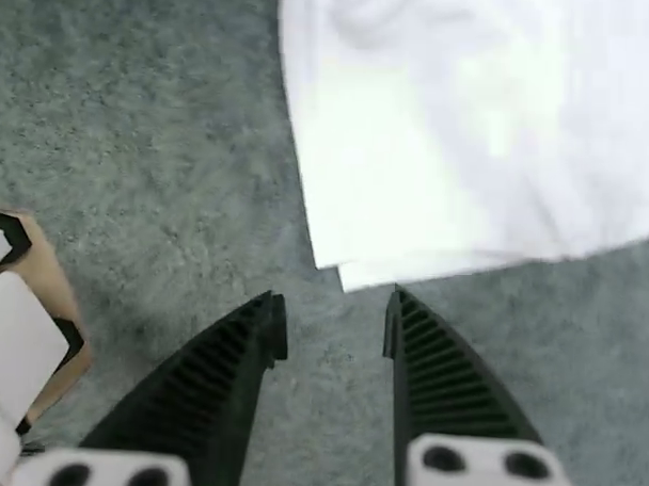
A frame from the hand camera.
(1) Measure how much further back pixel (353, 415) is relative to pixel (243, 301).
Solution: 3.4cm
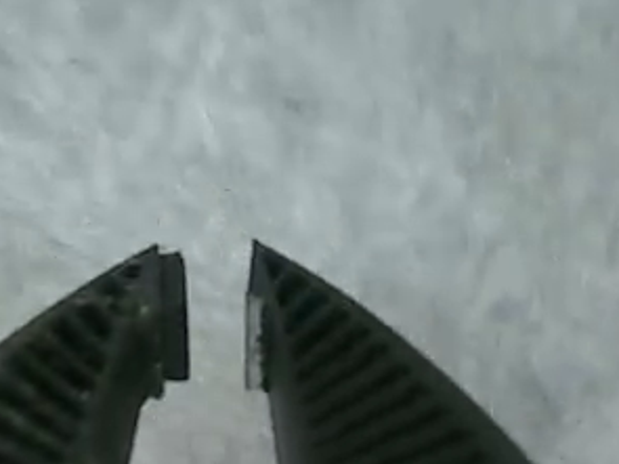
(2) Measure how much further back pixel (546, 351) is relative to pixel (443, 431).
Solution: 13.9cm
